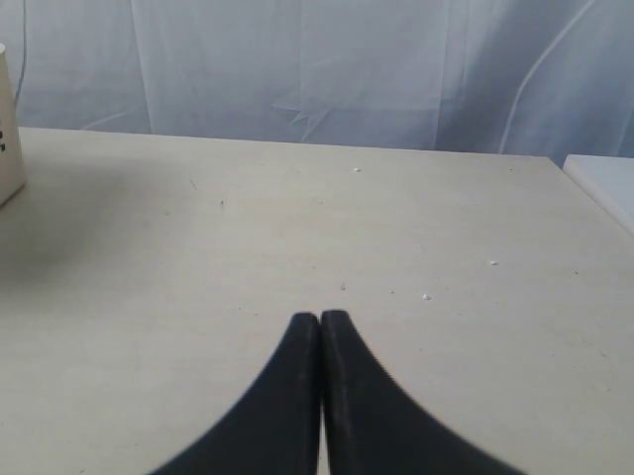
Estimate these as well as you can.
Say the depth of the spot at (211,295). Report lengths in centimeters. Digits only.
=> 40.8
Which of the spot at (369,345) and the spot at (592,227) is at the front, depth-wise?
=> spot at (369,345)
I wonder if the spot at (217,441) is further away from the camera than the spot at (409,311). (yes/no)
=> No.
Give the 3D distance separating the spot at (412,94) and the spot at (211,295). Report lengths in centimeters. Digits only.
=> 50.4
The spot at (217,441) is how far from the spot at (409,311)? Report lengths in centimeters. Digits only.
=> 35.9
Tell me the distance from the viewpoint to the spot at (120,426). Report lengths in centimeters. Digits only.
=> 30.2
Find the depth of the spot at (412,94). Report lengths in centimeters. Digits only.
=> 76.8
So how far is the spot at (592,227) from the spot at (120,426)? Report lengths in centimeters. Digits only.
=> 51.5
